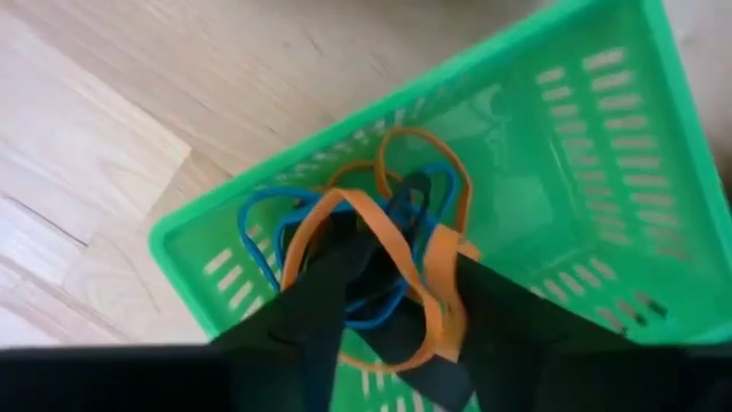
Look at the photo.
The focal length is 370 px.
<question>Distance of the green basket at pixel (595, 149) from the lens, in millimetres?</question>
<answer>The green basket at pixel (595, 149) sits about 136 mm away.</answer>
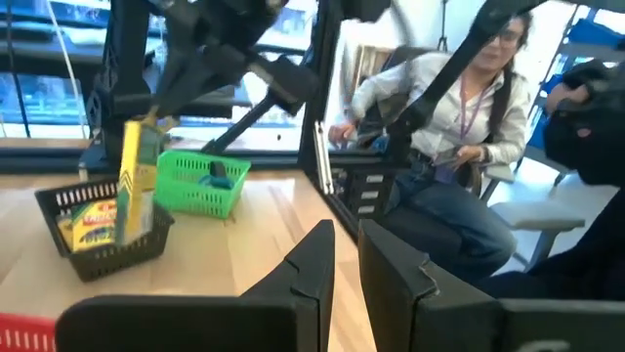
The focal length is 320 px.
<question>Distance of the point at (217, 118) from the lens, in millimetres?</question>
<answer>The point at (217, 118) sits about 920 mm away.</answer>
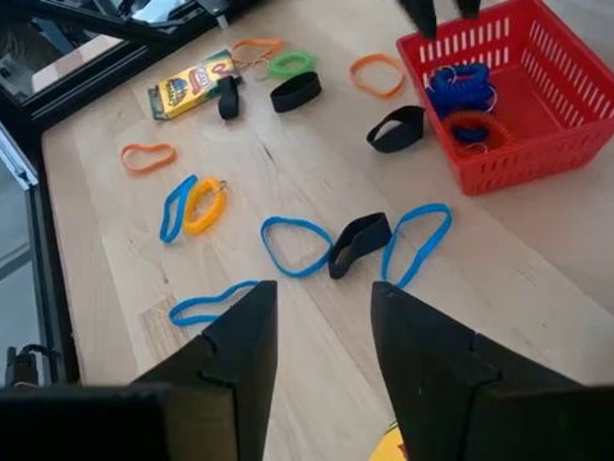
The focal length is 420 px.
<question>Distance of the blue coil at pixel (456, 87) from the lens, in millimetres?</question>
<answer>The blue coil at pixel (456, 87) sits about 340 mm away.</answer>
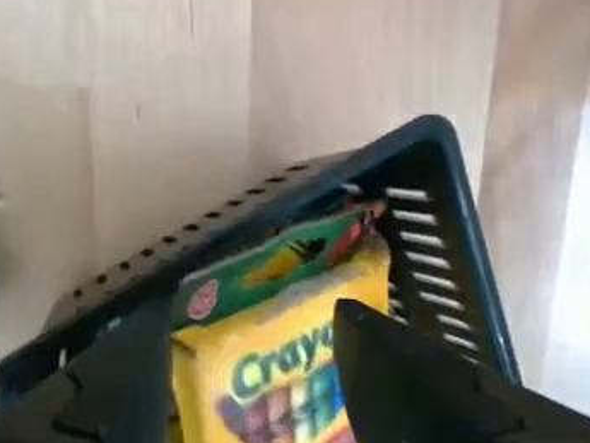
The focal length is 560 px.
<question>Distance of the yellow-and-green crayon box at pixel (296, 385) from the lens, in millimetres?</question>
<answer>The yellow-and-green crayon box at pixel (296, 385) sits about 135 mm away.</answer>
